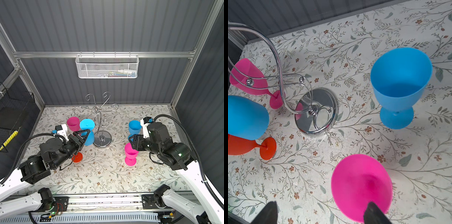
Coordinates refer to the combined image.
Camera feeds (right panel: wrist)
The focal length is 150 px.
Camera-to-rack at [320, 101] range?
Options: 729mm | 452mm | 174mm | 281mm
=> 452mm
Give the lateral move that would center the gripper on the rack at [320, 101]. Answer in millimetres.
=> 9mm to the left
